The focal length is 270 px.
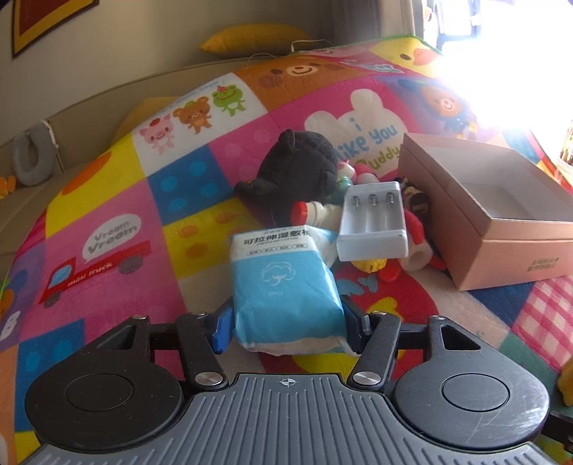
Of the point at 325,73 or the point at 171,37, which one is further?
the point at 171,37

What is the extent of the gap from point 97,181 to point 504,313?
0.50 metres

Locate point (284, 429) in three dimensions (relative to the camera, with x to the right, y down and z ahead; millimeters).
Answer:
(-1, 40, 44)

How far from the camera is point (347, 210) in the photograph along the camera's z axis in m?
0.20

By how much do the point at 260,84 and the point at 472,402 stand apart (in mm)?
435

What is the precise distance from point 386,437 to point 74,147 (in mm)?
1357

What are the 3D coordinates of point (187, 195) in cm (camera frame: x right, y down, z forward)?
(-12.5, -5.1, 31.7)

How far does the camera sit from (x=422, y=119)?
0.35m

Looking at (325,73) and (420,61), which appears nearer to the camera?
(325,73)

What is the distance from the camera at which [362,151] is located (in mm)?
345

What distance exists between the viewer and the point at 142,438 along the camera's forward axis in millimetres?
36

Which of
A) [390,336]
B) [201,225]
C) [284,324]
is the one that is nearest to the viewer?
[390,336]

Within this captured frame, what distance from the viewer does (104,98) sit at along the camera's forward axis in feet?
2.65

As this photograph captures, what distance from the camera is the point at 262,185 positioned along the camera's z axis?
0.779 feet

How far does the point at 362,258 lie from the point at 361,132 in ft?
0.79

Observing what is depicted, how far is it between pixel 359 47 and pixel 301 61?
28.0 centimetres

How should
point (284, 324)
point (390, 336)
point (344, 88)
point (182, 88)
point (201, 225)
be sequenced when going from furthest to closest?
point (182, 88) → point (344, 88) → point (201, 225) → point (284, 324) → point (390, 336)

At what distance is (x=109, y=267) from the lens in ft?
0.75

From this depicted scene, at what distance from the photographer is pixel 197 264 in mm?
230

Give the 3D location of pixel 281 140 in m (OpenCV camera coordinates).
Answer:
(-0.005, -0.086, 0.232)

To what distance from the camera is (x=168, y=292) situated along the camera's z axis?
0.666 feet

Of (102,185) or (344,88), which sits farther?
(344,88)

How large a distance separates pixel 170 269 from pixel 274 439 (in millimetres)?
212
